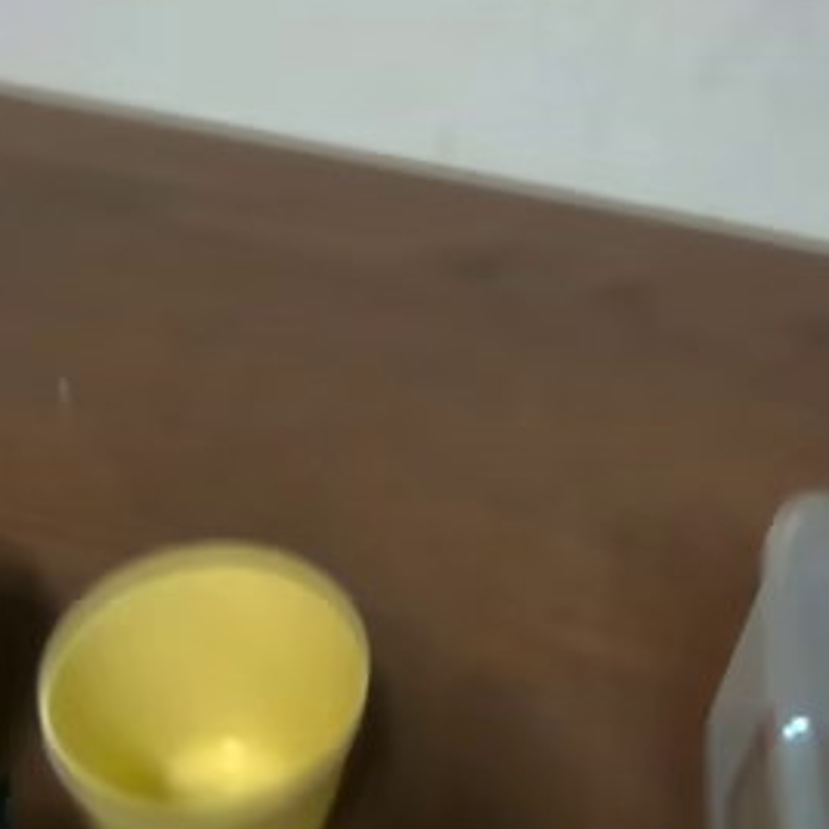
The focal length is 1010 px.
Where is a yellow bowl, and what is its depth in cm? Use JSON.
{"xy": [205, 660], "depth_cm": 28.6}
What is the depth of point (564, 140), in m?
0.564
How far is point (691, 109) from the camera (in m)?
0.542
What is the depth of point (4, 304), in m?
0.456
